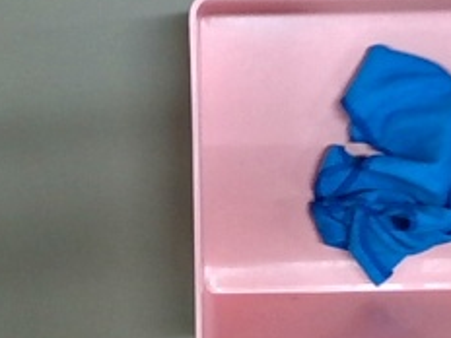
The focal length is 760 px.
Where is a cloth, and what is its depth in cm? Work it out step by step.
Position in the image: (389, 204)
Edges: (367, 273), (437, 65)
Span in pixels = sqrt((437 - 367)^2 + (273 - 65)^2) = 219 px
Real span: about 16.1 cm
Distance = focal length * real span / span in pixels = 760 * 16.1 / 219 = 55.9 cm
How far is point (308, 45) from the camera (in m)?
0.554
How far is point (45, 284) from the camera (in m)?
0.593
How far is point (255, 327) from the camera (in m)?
0.541
